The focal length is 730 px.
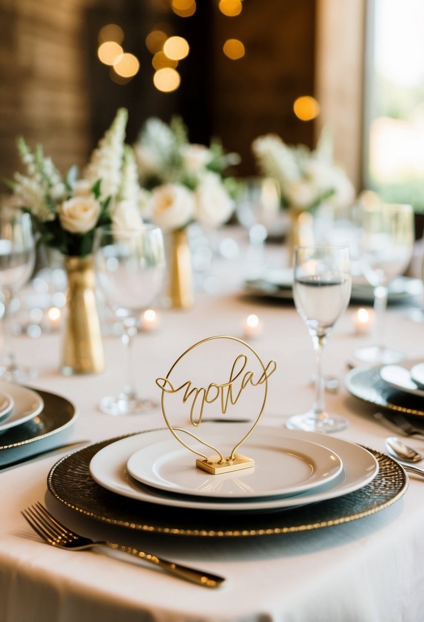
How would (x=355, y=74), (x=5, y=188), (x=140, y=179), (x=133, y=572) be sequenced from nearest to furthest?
1. (x=133, y=572)
2. (x=140, y=179)
3. (x=5, y=188)
4. (x=355, y=74)

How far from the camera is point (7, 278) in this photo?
1403 mm

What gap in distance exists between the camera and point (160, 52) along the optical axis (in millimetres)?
5430

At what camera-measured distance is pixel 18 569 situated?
2.19 feet

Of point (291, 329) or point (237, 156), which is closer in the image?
point (291, 329)

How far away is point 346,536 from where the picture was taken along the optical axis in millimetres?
700

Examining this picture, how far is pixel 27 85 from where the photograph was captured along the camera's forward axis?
14.3ft

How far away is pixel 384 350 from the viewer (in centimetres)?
150

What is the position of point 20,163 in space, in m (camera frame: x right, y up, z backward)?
(-1.13, 0.87, -4.28)

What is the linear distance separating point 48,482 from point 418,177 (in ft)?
15.8

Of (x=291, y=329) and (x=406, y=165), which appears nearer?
(x=291, y=329)

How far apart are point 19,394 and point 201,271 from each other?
1470mm

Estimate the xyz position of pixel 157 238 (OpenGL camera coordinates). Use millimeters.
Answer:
(-91, 121, -1212)

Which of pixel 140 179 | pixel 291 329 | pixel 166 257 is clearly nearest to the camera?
pixel 291 329

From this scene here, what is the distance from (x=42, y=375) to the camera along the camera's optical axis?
1.39 meters

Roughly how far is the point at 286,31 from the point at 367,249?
4190 millimetres

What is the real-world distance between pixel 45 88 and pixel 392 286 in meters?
3.16

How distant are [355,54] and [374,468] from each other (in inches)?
192

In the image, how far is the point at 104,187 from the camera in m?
1.39

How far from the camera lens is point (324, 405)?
114cm

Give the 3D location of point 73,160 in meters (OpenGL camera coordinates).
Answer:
(-0.92, 0.99, -4.80)

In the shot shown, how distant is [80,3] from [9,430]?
4.42 metres

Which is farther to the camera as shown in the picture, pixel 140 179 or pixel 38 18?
pixel 38 18
